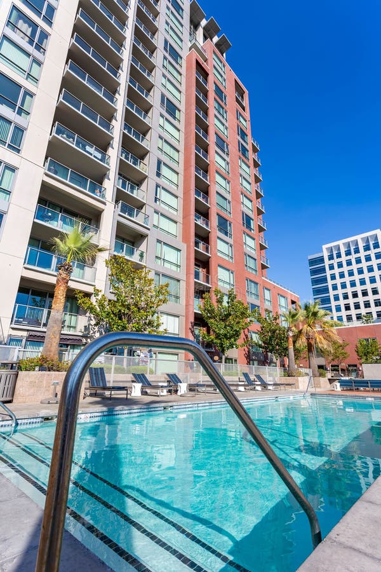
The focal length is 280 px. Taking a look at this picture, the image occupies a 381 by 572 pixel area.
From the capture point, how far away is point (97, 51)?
22.7m

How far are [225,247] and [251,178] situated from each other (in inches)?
541

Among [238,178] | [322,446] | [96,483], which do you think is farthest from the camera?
[238,178]

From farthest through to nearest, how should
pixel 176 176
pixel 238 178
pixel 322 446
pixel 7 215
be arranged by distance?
pixel 238 178, pixel 176 176, pixel 7 215, pixel 322 446

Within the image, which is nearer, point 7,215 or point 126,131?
point 7,215

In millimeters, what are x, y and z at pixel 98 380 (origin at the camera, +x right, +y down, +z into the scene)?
(-3873, 3952, 11773)

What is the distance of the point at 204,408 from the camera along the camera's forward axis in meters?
12.3

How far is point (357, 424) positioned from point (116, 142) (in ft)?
75.9

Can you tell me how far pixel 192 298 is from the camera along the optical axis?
24188 mm

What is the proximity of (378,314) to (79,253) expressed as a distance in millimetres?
79601

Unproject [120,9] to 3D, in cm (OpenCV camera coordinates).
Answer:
(-603, -2377, 2414)

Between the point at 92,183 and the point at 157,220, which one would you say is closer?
the point at 92,183

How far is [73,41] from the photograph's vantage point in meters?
20.0

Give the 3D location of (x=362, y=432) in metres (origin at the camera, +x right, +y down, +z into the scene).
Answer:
(5.11, 4.34, 8.32)

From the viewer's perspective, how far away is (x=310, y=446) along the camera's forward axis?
6.84 m

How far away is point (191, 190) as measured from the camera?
2702 centimetres

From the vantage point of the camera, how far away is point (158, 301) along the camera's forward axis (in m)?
17.8

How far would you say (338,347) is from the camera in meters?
38.4

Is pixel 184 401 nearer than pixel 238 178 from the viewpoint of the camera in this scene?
Yes

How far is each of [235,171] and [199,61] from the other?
1264cm

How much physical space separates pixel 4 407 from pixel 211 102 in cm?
3600

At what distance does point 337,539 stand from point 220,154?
34.9 meters

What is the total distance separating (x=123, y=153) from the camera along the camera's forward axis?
23.2m
